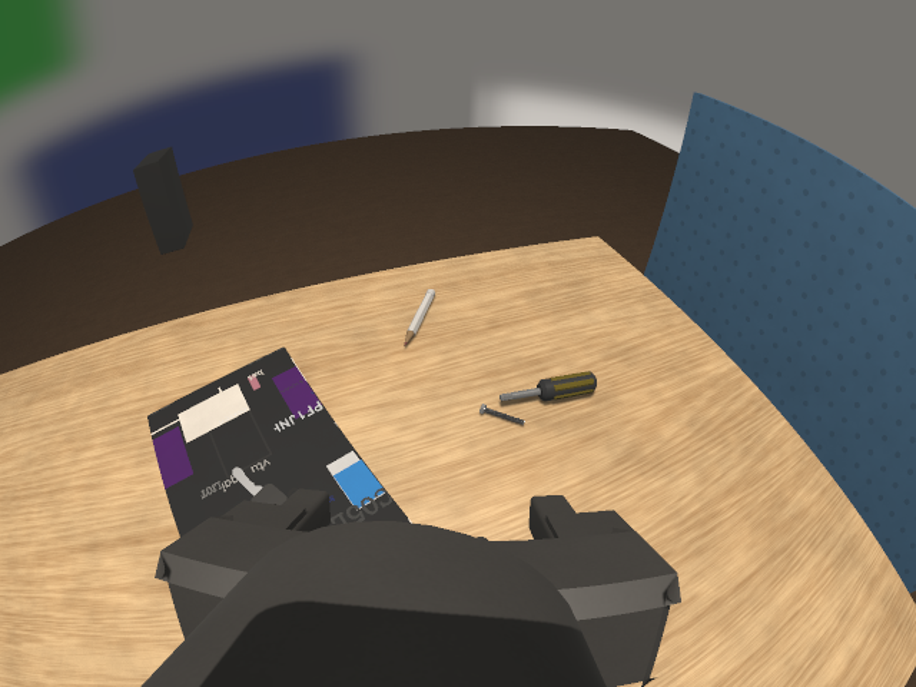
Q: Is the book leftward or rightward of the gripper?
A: left
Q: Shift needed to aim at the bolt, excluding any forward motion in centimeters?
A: right 4.6 centimetres; up 1.2 centimetres
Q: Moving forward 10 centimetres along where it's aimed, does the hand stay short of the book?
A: yes
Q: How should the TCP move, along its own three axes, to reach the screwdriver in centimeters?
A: right 9.5 centimetres; up 3.2 centimetres; forward 18.2 centimetres
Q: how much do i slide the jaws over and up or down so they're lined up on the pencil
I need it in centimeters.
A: left 2.5 centimetres; up 9.7 centimetres
